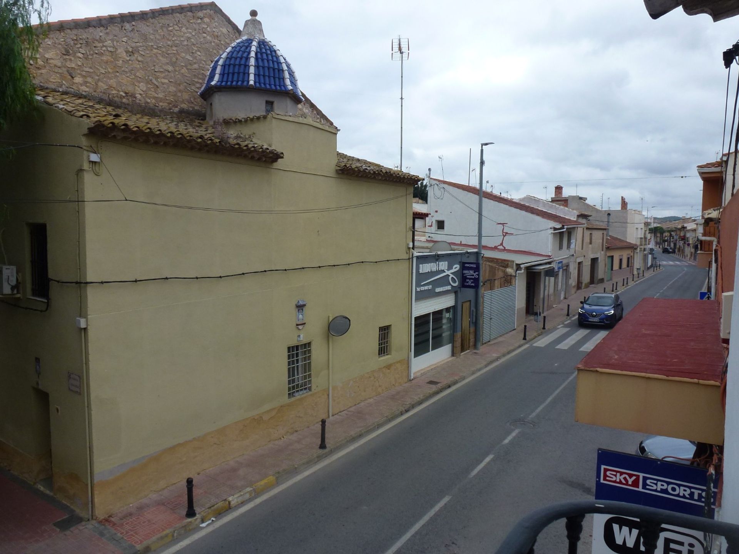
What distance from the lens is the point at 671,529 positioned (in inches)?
139

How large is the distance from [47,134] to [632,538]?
9908 mm

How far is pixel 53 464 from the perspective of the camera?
9500mm

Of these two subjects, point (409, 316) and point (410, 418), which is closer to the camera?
point (410, 418)

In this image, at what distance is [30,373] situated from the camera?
984 cm

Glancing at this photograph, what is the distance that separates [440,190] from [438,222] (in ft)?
6.35

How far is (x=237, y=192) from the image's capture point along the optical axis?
10.9 metres

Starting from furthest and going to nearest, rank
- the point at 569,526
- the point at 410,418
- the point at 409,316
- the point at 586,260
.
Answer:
1. the point at 586,260
2. the point at 409,316
3. the point at 410,418
4. the point at 569,526

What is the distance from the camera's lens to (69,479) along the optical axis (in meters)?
9.12

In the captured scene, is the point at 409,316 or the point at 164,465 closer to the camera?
the point at 164,465

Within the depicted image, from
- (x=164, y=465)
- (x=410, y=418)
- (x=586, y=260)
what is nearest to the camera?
(x=164, y=465)

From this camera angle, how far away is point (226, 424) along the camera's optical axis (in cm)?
1093

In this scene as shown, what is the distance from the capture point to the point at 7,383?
34.4ft

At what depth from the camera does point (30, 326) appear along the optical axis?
9.70m

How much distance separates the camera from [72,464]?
29.6ft

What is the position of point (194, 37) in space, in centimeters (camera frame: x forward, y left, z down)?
(1467, 483, -661)

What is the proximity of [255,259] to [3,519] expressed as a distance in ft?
20.4

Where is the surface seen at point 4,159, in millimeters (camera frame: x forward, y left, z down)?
(9648, 6630, -2128)

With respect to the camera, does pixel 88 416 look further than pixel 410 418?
No

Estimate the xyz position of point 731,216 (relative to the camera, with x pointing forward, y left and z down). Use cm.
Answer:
(878, -598, -100)

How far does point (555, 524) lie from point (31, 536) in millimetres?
8322

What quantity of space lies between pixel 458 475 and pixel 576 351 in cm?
1295

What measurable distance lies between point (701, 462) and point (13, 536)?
382 inches
